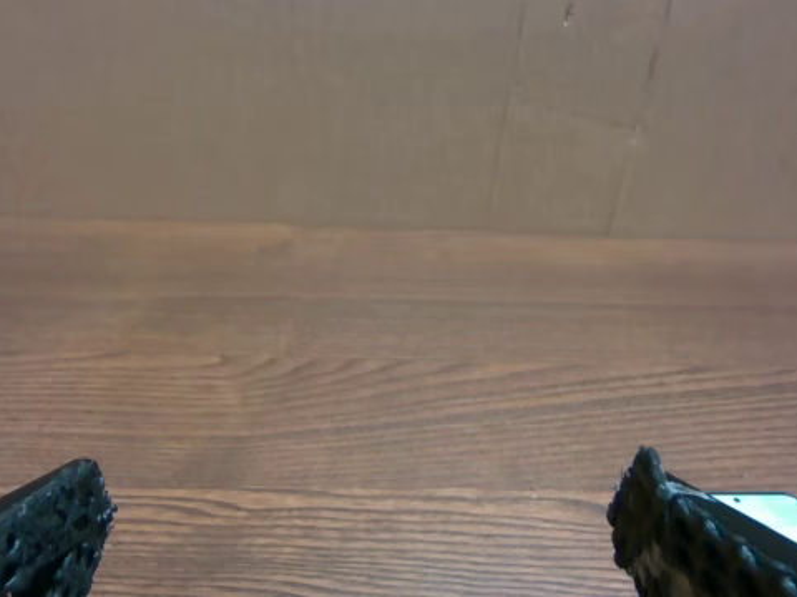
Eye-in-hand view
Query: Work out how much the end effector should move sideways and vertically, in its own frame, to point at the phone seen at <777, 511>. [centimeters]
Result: 21.9 centimeters right, 15.6 centimeters down
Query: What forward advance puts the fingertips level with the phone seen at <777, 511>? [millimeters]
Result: 137 millimeters
